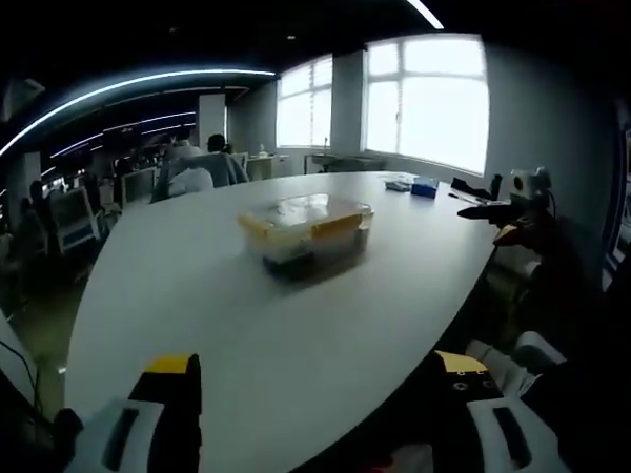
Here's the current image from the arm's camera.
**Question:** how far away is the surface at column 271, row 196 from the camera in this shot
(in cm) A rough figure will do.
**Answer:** It's 90 cm away.

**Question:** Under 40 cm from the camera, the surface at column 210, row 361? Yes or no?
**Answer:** Yes

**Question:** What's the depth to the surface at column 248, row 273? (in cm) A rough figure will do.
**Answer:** That's 37 cm.

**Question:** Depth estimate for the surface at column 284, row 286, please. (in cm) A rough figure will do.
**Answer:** The depth is 34 cm.

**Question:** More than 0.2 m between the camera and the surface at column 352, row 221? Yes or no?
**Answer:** Yes

